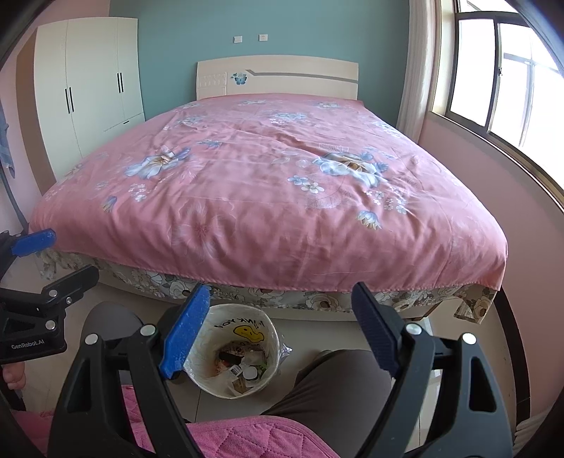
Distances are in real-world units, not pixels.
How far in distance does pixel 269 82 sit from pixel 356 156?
1.92 m

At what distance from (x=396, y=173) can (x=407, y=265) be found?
31.7 cm

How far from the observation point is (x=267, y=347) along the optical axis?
559mm

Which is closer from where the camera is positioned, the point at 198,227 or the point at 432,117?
the point at 198,227

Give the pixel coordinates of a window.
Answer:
[511, 78]

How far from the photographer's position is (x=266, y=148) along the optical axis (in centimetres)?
67.7

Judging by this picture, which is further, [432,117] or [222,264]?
[432,117]

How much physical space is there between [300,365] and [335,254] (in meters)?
0.51

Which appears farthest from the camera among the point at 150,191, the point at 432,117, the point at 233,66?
the point at 233,66

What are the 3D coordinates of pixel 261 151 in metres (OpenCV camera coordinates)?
(-0.059, -0.250, 0.654)

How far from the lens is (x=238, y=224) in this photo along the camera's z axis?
41.3 centimetres

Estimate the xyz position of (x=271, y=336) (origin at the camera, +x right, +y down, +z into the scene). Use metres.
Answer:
(-0.020, 0.252, 0.474)

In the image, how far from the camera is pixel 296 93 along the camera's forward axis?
199.9cm

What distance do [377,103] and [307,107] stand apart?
3.978 feet

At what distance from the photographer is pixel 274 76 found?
6.217ft

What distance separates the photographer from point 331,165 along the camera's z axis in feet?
1.86

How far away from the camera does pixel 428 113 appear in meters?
1.49

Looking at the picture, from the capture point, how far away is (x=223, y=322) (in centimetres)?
57.6

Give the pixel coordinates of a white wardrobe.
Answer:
(88, 88)
